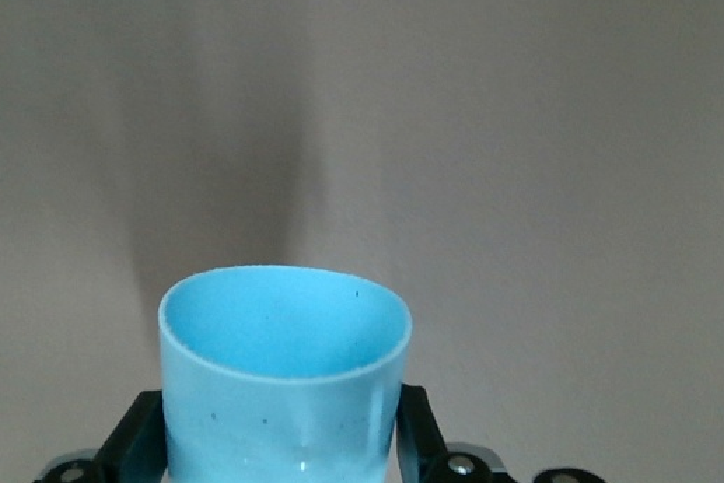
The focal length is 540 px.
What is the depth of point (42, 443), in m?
0.237
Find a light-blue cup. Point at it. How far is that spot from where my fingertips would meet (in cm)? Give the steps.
Where the fingertips would meet: pixel (281, 410), depth ≈ 16.4 cm
Light-blue cup: pixel (283, 357), depth ≈ 18.7 cm
Ahead = object depth - fingertip depth = 18.7 - 16.4 = 2.3 cm
Right of the fingertips ≈ -0.1 cm
Down from the fingertips ≈ -1.0 cm
Straight-line distance = √(ahead² + right² + down²) = √(2.3² + (-0.1)² + (-1.0)²) = 2.5 cm
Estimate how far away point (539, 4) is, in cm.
24.1
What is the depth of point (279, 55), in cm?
23.0
